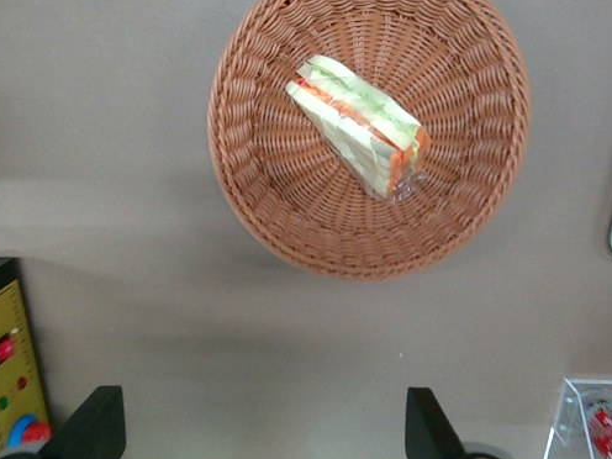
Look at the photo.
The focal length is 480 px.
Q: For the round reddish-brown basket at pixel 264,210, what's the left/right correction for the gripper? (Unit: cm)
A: Left by 2.6 cm.
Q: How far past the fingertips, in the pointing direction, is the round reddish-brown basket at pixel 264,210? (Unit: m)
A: 0.328 m.
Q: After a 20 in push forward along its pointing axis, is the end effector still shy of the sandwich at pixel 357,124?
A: No.
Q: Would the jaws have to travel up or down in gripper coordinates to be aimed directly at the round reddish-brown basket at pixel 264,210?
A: Up.
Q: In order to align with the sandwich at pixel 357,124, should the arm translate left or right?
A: Right.
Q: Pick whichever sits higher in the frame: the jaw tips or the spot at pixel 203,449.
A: The jaw tips.
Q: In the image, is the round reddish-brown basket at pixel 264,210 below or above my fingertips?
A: Above.
